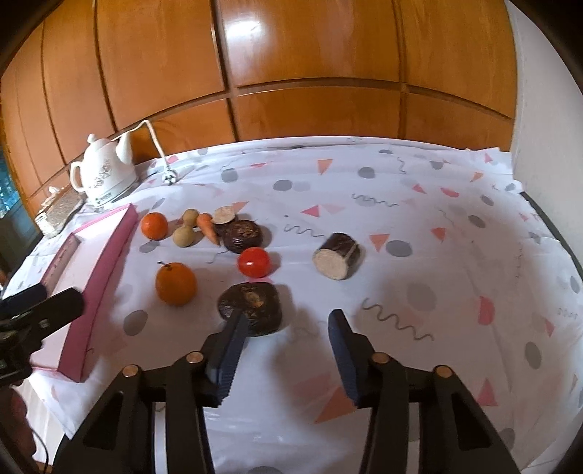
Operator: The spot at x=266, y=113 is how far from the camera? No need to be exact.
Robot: approx. 42cm
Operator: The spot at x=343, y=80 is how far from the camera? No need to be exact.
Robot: approx. 35cm
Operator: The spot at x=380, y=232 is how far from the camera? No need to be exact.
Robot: approx. 24cm
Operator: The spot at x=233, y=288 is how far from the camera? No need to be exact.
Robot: approx. 17cm
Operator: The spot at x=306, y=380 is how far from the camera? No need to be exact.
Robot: approx. 13cm
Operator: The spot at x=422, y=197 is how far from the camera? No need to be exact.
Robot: approx. 29cm
